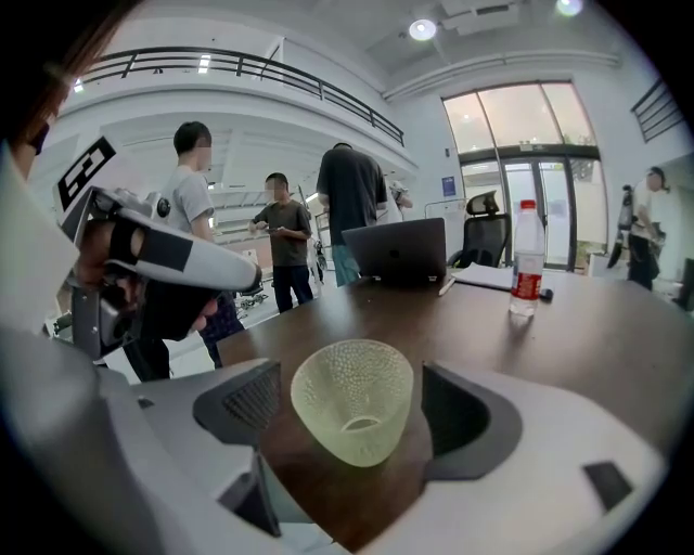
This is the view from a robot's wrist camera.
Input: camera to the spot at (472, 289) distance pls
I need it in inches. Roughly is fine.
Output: Somewhere near 16 inches.
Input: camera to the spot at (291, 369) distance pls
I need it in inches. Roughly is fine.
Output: Somewhere near 9 inches.
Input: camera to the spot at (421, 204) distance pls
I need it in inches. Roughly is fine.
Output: Somewhere near 136 inches.
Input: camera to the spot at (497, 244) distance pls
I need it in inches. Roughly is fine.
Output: Somewhere near 34 inches.
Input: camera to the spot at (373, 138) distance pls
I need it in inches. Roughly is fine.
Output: Somewhere near 83 inches.
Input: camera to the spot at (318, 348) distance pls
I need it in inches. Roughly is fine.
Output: Somewhere near 11 inches.
